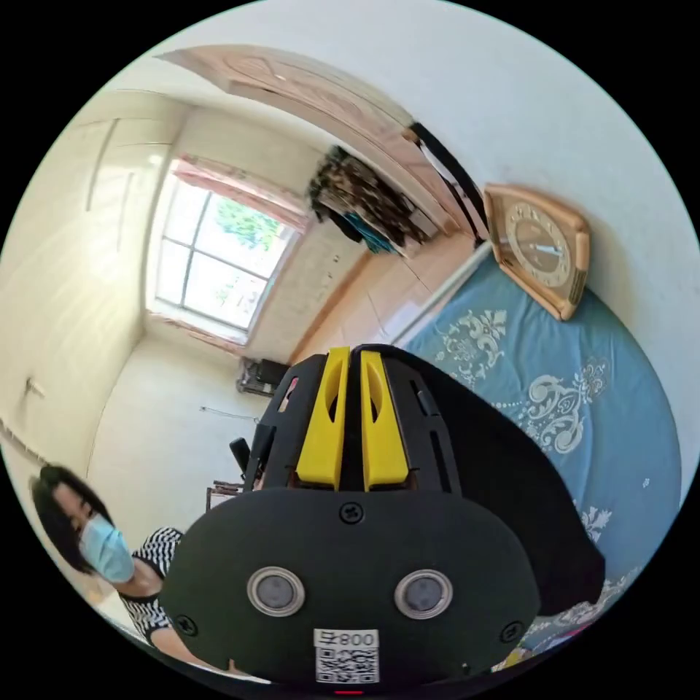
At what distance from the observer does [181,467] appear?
2.545 metres

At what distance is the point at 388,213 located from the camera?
1.632m

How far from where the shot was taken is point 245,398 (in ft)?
13.413

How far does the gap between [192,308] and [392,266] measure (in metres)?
3.800

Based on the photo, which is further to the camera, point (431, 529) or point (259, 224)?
point (259, 224)

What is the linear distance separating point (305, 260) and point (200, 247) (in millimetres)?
1840

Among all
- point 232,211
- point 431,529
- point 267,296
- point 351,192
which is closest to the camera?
point 431,529

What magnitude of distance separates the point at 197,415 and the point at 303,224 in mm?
3759

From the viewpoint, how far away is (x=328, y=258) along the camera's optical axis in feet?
9.449

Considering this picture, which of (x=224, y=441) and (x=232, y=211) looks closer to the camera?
(x=232, y=211)

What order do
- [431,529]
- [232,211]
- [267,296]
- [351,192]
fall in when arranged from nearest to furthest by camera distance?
[431,529] < [351,192] < [232,211] < [267,296]

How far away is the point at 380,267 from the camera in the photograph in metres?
2.595

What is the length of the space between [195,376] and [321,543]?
475.1 centimetres

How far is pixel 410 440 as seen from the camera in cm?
6.9

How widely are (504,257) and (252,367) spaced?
14.611 ft

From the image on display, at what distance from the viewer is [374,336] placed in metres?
2.281

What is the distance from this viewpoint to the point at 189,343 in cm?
366.0

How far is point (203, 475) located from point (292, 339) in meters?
3.050

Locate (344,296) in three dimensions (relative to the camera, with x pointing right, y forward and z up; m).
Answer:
(-0.046, 3.280, 1.016)

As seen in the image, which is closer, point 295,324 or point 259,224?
point 259,224

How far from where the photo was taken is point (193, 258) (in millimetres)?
2669

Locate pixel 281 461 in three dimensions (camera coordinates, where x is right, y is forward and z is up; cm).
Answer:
(-2.2, 6.2, -3.5)

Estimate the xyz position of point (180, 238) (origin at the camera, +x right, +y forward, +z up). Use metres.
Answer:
(-2.747, 2.363, 1.965)
